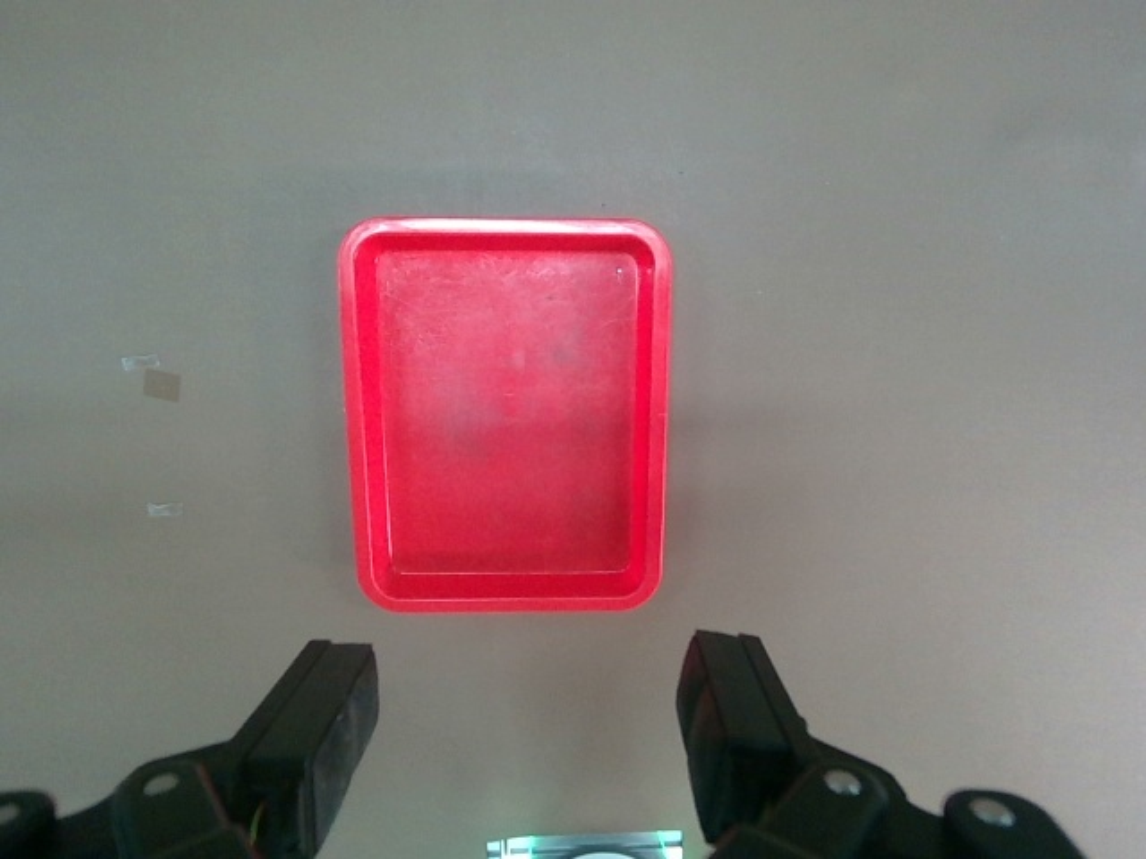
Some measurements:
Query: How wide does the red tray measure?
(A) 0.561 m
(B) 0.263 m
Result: B
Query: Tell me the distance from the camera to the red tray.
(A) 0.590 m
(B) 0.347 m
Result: A
